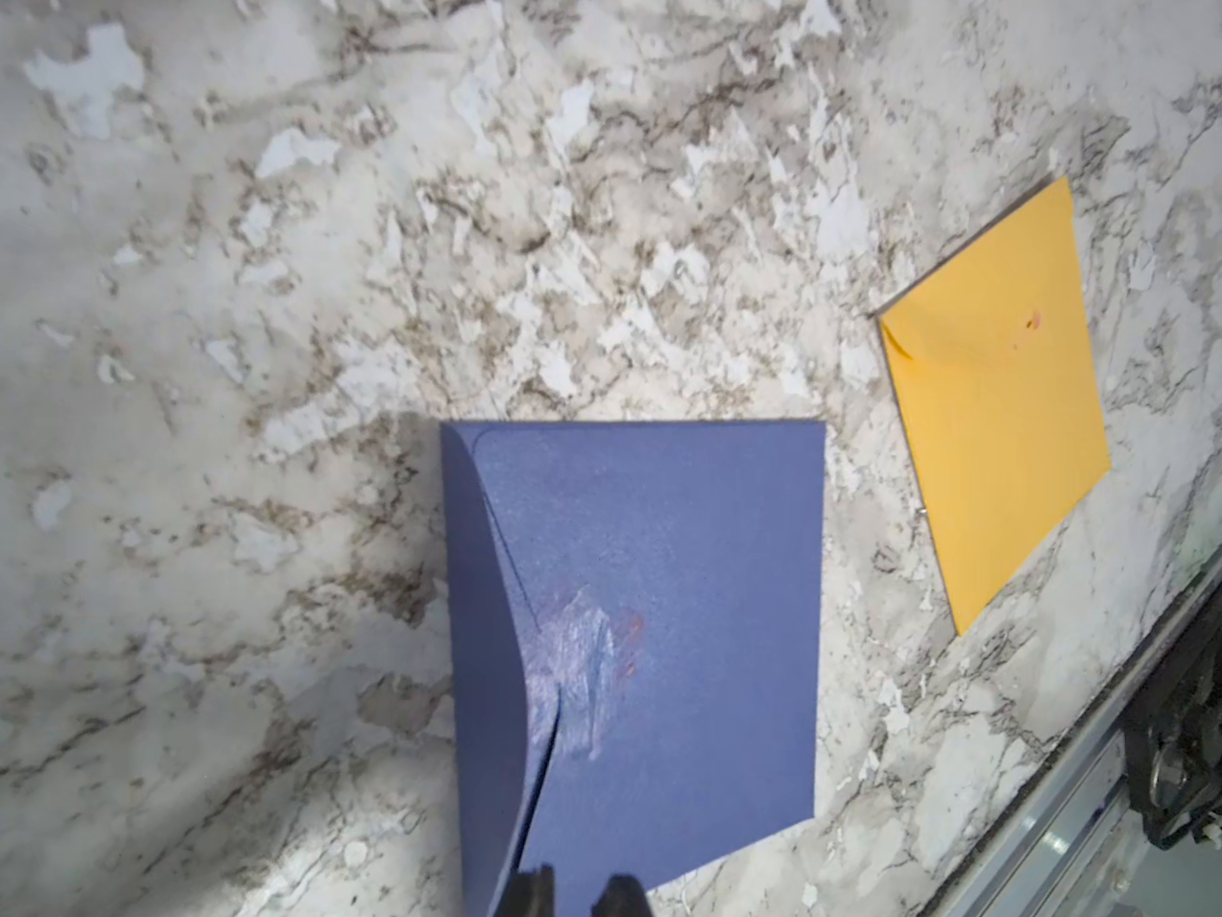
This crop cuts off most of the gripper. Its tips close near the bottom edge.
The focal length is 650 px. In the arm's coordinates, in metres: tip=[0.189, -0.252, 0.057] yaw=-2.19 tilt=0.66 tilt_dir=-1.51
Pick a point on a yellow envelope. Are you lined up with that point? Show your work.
Yellow envelope: pixel (989, 348)
Spot straight below the gripper: (487, 815)
Error right in the picture ~ 0.185 m
Error up in the picture ~ 0.097 m
Picture right, in the arm's axes = (cos(yaw), sin(yaw)) = (cos(-2.19), sin(-2.19)) = (-0.580, -0.814)
Picture up, in the arm's axes = (-sin(yaw), cos(yaw)) = (0.814, -0.580)
Move = error right * picture right + error up * picture up = 0.185 * (-0.580, -0.814) + 0.097 * (0.814, -0.580) = (-0.028, -0.207) m
Goal = tip + move = (0.189, -0.252) + (-0.028, -0.207) = (0.161, -0.459) m
Distance to move = sqrt((-0.028)**2 + (-0.207)**2) = 0.209 m
Lined up (within 0.02 m)? 0.209 >= 0.02, so no
